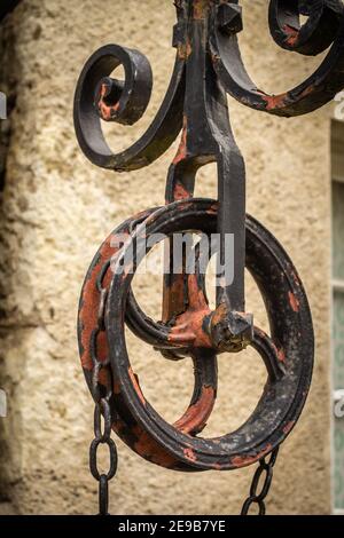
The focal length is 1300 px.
The camera sees the metal chain at (101, 409) at a depth of 1.3m.
